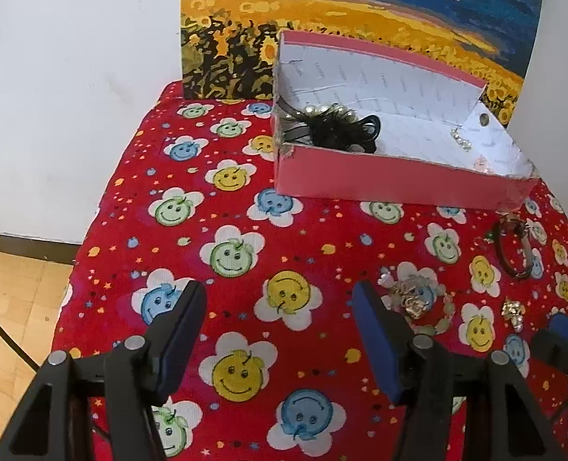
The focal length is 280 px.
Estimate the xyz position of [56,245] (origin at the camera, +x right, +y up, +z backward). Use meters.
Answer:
(-0.655, -0.052, -0.618)

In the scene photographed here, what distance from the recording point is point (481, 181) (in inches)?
7.55

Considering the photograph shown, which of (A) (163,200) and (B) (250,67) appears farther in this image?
(B) (250,67)

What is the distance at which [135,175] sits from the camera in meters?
0.21

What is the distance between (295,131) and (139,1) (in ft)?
0.94

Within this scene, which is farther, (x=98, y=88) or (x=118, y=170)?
(x=98, y=88)

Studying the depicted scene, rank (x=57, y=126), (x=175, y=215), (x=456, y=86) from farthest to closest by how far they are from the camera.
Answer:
(x=57, y=126) > (x=456, y=86) > (x=175, y=215)

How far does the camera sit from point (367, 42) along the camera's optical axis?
0.800 ft

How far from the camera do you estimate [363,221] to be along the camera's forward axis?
20.3cm

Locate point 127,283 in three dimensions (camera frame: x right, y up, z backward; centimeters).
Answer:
(-9.6, -3.4, -15.2)

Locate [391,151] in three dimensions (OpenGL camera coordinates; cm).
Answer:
(10.7, 7.7, -26.0)

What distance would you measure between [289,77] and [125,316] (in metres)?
0.28

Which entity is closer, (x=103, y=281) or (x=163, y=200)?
(x=103, y=281)

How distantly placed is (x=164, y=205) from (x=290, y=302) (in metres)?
0.11

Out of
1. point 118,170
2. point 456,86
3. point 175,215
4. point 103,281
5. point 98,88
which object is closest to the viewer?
point 103,281

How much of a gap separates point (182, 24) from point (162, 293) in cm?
27.6

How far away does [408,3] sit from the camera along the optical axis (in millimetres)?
219

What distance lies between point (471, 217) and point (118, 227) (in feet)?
0.97

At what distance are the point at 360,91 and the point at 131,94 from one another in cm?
31.8

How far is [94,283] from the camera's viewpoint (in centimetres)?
14.8

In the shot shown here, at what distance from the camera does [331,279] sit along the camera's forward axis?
17.3cm

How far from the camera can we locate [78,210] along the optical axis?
20.19 inches

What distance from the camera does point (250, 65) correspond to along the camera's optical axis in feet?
0.91
